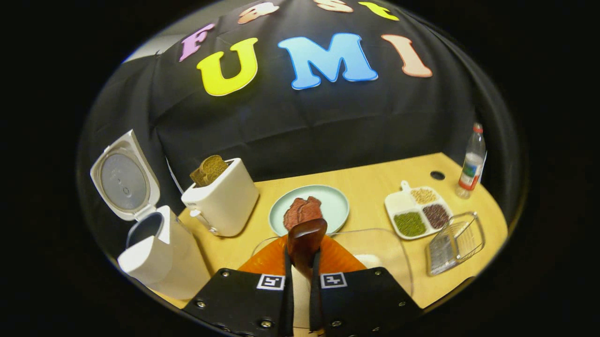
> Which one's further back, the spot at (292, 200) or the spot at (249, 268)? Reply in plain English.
Between the spot at (292, 200) and the spot at (249, 268), the one lying at greater depth is the spot at (292, 200).
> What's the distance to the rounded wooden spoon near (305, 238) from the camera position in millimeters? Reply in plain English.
The camera is separated from the rounded wooden spoon near (305, 238) by 86 millimeters.
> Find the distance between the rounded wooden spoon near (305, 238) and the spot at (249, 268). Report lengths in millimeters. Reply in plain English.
As the crow flies, the rounded wooden spoon near (305, 238) to the spot at (249, 268) is 44 millimeters.
